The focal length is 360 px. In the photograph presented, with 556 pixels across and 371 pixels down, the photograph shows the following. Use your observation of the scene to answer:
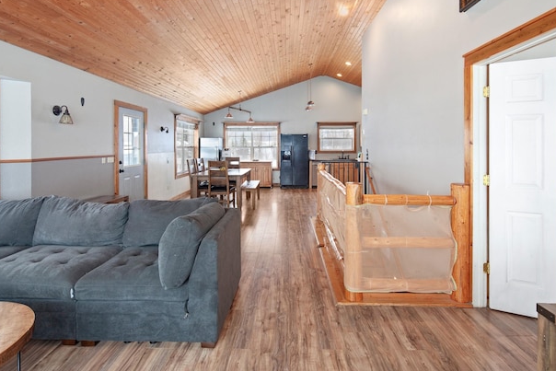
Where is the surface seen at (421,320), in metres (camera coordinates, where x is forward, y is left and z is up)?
(2.56, -1.04, -0.98)

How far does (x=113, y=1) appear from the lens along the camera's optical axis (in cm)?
342

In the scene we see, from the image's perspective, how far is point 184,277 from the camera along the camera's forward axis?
7.13 feet

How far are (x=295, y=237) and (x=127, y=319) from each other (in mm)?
3140

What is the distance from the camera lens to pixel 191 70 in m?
6.36

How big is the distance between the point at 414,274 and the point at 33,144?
4.16 metres

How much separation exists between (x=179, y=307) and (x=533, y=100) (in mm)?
2836

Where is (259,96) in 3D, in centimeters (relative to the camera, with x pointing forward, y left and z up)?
(1176, 62, 296)

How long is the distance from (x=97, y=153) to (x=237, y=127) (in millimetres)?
7045

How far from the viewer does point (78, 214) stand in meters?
2.94

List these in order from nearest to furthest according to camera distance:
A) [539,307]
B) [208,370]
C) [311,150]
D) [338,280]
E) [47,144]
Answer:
1. [539,307]
2. [208,370]
3. [338,280]
4. [47,144]
5. [311,150]

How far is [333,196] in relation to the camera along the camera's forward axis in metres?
3.79

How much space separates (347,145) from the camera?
11885mm

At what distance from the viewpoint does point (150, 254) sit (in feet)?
8.67

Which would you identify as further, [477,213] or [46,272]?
[477,213]

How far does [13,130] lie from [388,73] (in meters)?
4.65

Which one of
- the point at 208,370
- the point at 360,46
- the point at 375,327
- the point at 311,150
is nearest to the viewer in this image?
the point at 208,370

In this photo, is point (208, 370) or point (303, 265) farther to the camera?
point (303, 265)

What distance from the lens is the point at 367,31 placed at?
6.25 metres

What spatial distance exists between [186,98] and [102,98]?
10.5 ft

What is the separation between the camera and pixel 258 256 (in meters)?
4.18

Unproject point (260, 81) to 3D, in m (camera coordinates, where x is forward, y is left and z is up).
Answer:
(9.50, 0.45, 2.78)

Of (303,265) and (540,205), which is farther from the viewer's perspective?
(303,265)
